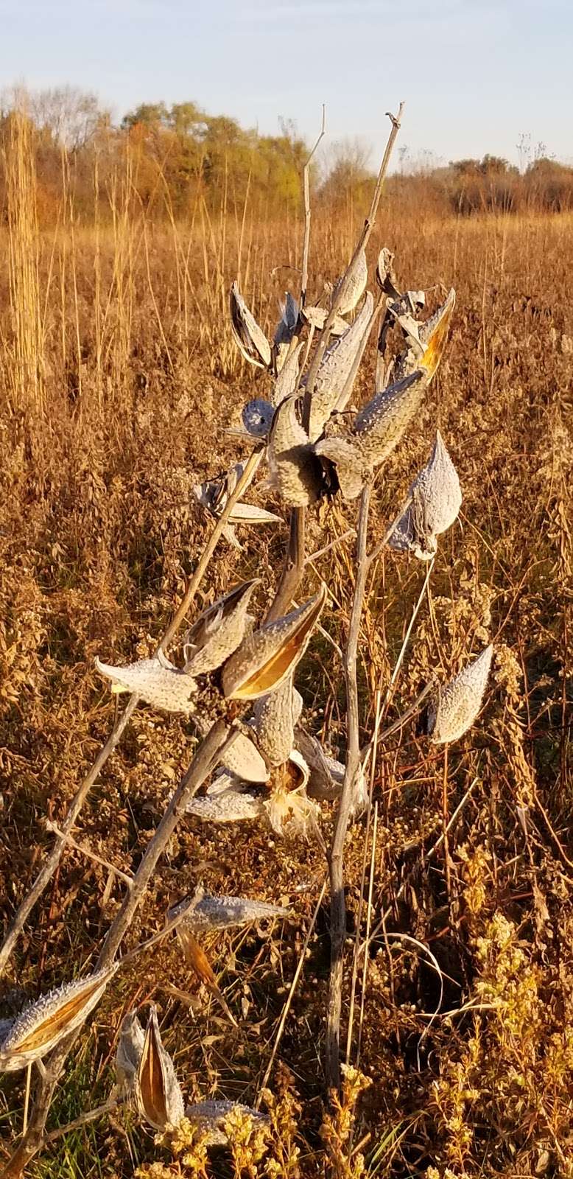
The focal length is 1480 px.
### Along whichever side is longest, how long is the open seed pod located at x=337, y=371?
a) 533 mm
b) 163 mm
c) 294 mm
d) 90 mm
d

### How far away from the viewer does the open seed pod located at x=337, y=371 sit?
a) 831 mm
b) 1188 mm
a

